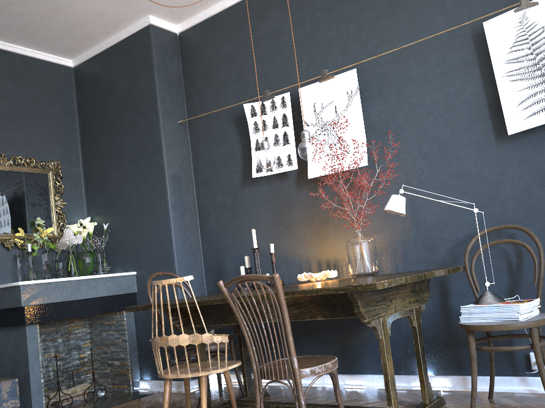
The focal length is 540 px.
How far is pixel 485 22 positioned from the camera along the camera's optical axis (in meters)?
3.06

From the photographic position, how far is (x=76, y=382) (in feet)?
14.8

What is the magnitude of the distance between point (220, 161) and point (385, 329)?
7.48 feet

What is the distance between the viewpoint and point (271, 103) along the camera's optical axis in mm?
3954

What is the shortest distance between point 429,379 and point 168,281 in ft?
5.63

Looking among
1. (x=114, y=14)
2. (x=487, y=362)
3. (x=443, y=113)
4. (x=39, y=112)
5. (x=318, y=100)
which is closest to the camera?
(x=487, y=362)

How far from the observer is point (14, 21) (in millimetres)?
4278

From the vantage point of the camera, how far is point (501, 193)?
3064 millimetres

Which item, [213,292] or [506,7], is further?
[213,292]

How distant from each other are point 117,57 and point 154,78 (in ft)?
1.77

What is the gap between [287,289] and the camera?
8.48ft

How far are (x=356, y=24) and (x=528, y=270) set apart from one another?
191cm

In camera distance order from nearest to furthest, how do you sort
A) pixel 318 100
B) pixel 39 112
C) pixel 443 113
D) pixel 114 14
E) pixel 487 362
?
pixel 487 362
pixel 443 113
pixel 318 100
pixel 114 14
pixel 39 112

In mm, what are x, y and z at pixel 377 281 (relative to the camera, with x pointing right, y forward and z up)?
(436, 2234, -321)

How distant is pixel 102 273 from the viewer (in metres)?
4.47

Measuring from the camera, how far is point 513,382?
2.96 m

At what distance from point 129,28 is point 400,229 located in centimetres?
284

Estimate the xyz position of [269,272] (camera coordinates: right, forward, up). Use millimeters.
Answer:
(-23, 4041, -515)

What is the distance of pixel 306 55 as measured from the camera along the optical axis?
3.90 metres

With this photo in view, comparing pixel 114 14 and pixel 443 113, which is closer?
pixel 443 113

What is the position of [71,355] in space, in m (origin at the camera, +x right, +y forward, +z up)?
(-1.69, 4.53, -1.27)

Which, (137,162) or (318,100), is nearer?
(318,100)

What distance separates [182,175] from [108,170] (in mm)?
766
